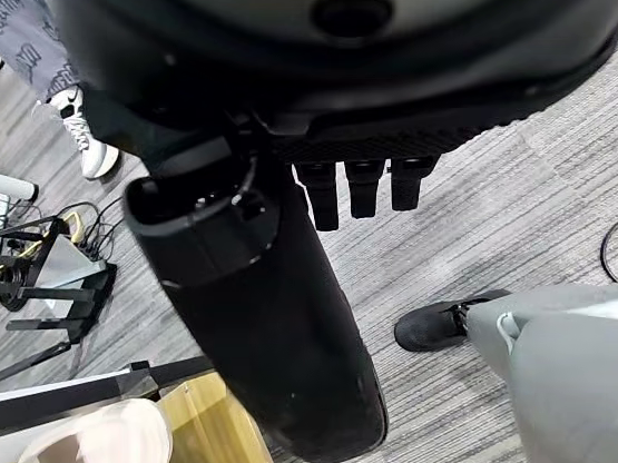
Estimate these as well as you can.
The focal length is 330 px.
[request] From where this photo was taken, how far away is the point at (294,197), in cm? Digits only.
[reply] 7.0
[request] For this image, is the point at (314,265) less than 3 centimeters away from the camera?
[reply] No
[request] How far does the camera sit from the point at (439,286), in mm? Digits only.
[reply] 548
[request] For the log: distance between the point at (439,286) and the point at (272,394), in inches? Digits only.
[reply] 20.6
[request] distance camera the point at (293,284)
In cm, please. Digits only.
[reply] 6.9
